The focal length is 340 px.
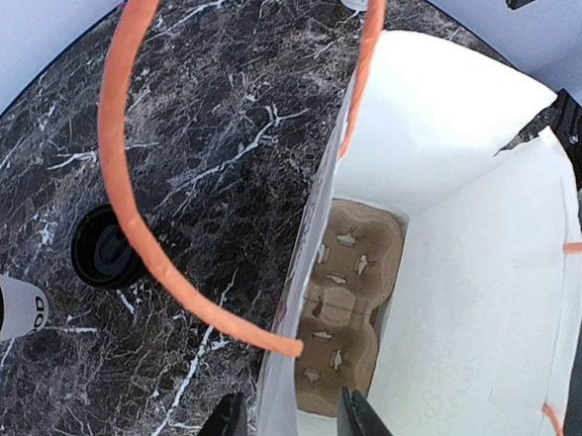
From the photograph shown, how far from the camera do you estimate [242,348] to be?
1.133 ft

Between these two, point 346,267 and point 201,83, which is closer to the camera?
point 346,267

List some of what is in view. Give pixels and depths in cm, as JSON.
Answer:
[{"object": "bag", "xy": [451, 156], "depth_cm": 20.9}]

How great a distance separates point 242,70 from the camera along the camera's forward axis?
434 mm

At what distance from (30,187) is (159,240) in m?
0.222

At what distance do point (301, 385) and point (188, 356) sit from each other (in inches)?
4.98

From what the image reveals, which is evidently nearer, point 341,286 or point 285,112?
point 341,286

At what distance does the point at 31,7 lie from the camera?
341 mm

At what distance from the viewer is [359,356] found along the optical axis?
0.316 m

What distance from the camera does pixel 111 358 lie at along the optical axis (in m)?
0.331

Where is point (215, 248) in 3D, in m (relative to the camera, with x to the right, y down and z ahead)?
(-0.084, 0.034, 0.371)

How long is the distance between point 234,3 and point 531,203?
0.514 m

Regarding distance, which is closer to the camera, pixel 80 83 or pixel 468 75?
pixel 468 75

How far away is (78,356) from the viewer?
32.7 cm

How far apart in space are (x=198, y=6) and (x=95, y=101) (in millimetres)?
225

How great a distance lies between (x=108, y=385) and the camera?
12.68 inches

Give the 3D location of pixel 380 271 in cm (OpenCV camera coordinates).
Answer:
(9.2, 5.5, 33.9)

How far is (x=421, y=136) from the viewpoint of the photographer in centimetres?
20.1
